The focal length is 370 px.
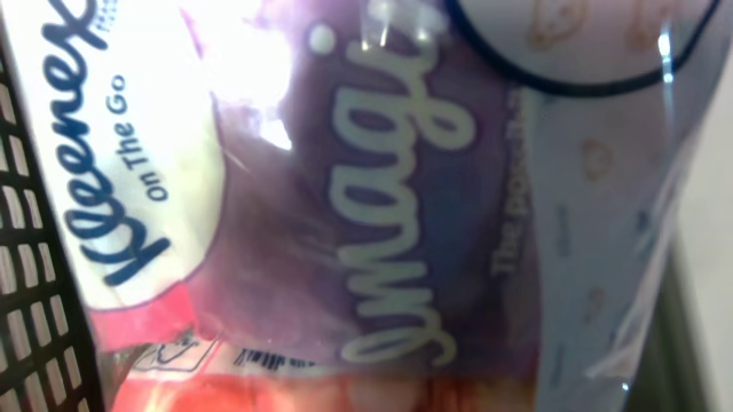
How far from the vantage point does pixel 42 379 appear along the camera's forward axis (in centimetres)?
21.1

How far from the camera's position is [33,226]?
0.234 meters

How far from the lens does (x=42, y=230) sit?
0.241 metres

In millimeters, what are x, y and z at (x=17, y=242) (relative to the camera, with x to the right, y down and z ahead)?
(-205, 22, 218)

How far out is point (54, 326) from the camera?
230 mm

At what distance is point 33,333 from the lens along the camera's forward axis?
21.3 cm

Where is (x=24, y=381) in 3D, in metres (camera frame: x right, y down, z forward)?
(-0.182, 0.095, 0.198)

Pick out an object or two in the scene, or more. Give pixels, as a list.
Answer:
- purple wrapper [400,230]

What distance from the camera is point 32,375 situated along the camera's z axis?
20.4 centimetres

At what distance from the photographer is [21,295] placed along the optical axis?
21.2 cm

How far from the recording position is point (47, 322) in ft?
0.740
